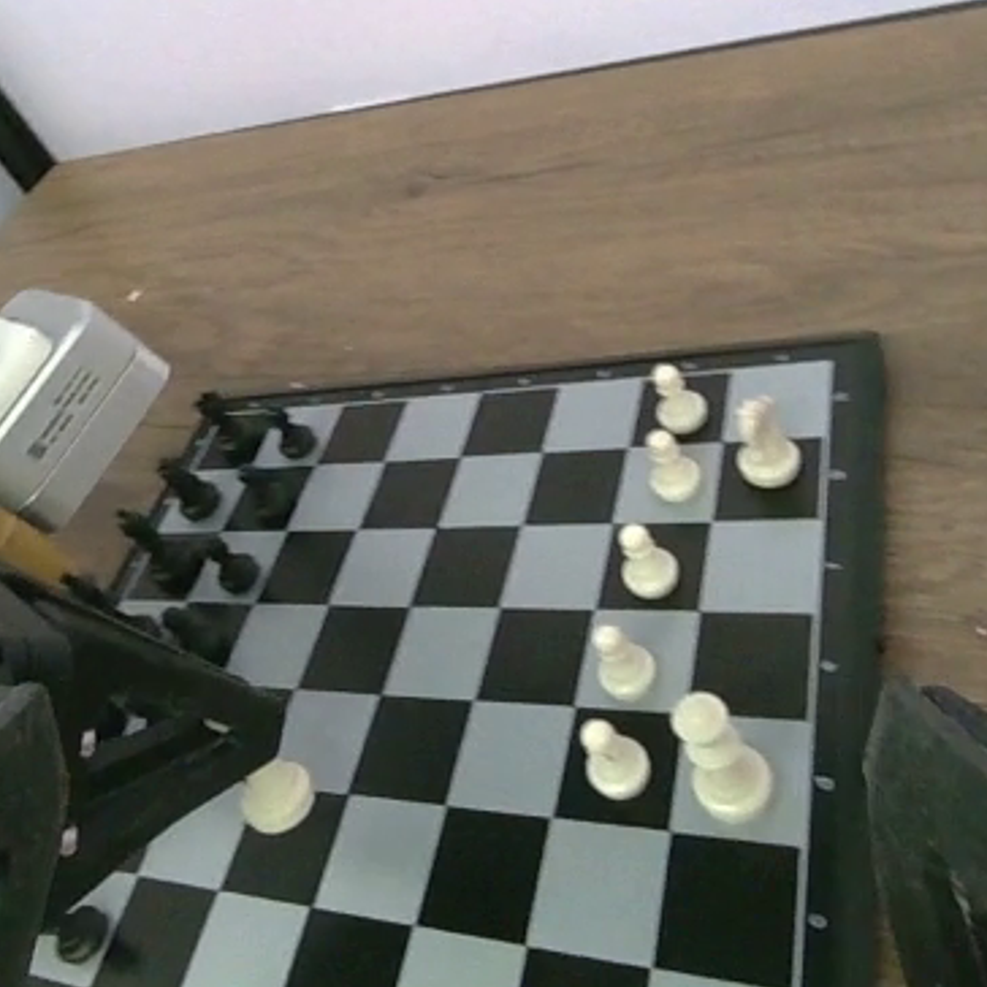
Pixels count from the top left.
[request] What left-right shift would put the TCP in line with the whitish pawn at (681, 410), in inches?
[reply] 2.9in to the right
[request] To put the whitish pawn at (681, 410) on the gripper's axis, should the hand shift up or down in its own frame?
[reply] Down
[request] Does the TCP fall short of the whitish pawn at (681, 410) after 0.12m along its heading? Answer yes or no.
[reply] Yes
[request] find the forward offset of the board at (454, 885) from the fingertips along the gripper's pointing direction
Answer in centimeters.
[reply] 12.1cm
